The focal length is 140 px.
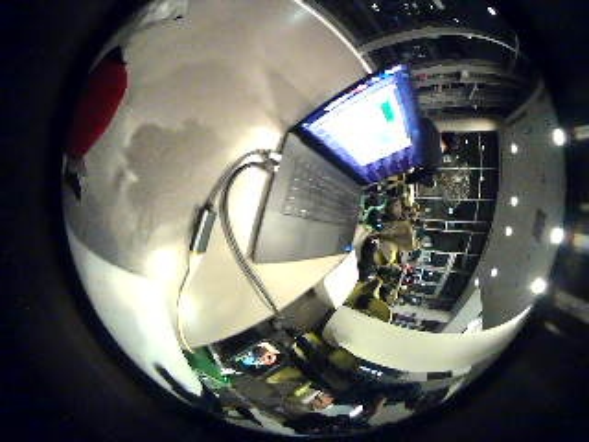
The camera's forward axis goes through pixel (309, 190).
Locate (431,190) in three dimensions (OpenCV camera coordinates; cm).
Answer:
(440.9, 25.7, 411.7)

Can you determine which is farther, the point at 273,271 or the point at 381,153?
the point at 381,153

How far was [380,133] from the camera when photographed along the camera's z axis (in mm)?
268

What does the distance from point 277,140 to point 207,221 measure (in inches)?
7.01

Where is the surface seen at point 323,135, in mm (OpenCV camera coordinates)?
(21, -97, 269)

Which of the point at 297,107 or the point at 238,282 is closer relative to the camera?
the point at 238,282

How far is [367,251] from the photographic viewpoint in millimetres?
2140

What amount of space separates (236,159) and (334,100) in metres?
0.18

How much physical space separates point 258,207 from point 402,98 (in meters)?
0.31

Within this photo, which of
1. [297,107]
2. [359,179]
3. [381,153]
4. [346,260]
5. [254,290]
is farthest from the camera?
[346,260]

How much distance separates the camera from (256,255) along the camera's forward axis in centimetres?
20.1

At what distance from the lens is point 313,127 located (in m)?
0.25

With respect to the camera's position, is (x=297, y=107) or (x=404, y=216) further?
(x=404, y=216)

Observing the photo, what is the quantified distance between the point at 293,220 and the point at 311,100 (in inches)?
11.27

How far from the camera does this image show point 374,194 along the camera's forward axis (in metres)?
0.51

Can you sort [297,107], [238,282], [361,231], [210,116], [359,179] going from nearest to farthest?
1. [210,116]
2. [238,282]
3. [297,107]
4. [359,179]
5. [361,231]

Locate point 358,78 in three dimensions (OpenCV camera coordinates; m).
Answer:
(0.216, -0.505, 0.542)

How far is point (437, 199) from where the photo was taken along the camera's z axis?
13.764 ft

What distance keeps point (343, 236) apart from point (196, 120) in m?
0.44

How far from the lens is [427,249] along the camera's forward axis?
437.5 cm

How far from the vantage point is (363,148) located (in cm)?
31.0

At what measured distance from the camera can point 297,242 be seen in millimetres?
266

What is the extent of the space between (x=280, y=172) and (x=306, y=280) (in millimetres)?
278
